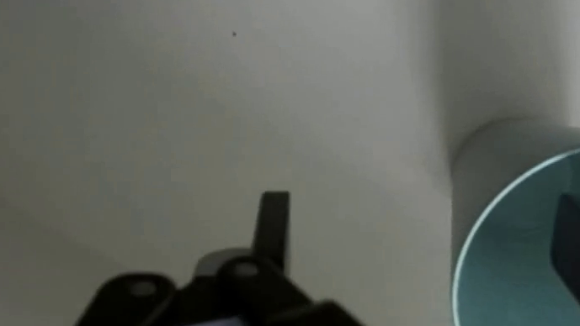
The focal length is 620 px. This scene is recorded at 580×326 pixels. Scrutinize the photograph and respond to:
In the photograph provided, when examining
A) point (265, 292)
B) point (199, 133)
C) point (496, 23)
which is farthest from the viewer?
point (199, 133)

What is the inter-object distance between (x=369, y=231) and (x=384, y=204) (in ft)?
0.051

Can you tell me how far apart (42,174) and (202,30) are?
0.112 m

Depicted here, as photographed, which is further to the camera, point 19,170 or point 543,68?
point 19,170

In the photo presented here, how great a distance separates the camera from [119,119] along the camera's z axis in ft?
0.999

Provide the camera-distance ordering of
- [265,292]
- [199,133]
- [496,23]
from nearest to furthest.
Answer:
[265,292] < [496,23] < [199,133]

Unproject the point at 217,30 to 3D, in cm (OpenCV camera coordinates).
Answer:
(-3.4, -6.2, 28.7)

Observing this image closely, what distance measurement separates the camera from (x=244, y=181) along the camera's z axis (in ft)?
0.996

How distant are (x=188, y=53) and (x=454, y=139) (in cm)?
13.1

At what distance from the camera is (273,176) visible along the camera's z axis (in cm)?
30.1

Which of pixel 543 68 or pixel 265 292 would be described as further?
pixel 543 68

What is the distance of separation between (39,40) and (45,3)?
0.018m

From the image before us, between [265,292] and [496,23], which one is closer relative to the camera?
[265,292]

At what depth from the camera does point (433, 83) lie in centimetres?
28.1

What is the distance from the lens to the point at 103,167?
1.022ft

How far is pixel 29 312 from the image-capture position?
0.286 meters

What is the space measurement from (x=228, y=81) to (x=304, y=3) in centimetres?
5.1

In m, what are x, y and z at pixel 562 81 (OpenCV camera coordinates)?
(0.123, -0.037, 0.274)

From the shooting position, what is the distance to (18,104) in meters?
0.310

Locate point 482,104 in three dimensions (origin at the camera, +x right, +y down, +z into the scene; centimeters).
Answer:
(8.9, -2.7, 28.0)

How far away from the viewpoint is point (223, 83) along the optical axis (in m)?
0.293

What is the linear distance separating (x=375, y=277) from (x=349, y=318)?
0.708 ft

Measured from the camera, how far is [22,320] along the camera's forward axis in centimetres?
28.3
